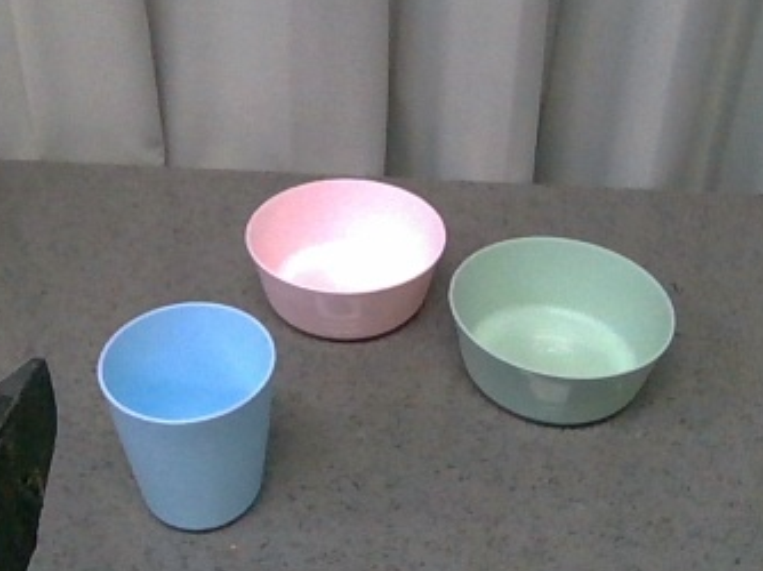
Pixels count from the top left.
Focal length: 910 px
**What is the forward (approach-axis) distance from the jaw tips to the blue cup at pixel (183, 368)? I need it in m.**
0.25

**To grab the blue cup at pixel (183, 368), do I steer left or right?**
left

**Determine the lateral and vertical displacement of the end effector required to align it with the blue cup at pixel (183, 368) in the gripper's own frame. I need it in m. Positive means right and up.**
(-0.08, -0.22)

